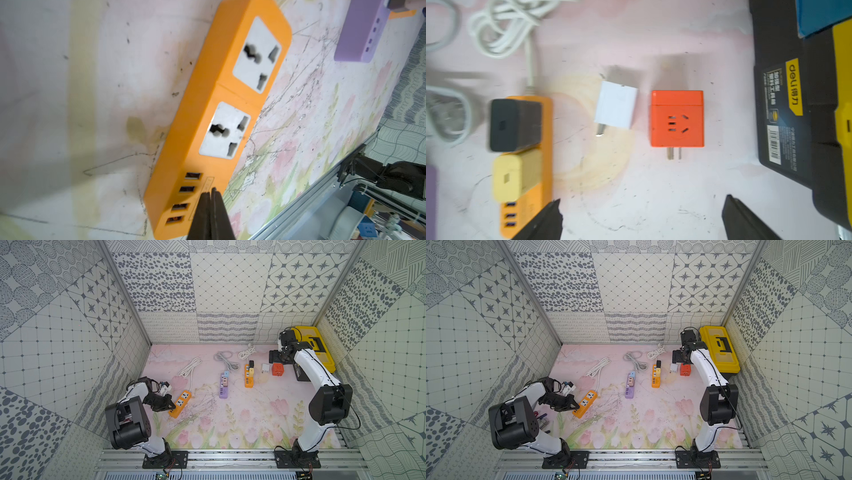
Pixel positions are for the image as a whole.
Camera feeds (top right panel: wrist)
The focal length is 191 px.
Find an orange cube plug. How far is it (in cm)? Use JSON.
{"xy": [677, 118], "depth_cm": 21.2}
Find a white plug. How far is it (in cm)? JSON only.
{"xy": [615, 110], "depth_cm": 24.3}
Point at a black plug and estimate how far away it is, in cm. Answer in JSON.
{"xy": [513, 124], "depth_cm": 18.7}
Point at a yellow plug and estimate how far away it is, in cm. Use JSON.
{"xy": [517, 174], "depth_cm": 19.3}
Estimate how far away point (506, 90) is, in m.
0.27
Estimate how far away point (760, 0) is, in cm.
24.4
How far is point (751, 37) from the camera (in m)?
0.28
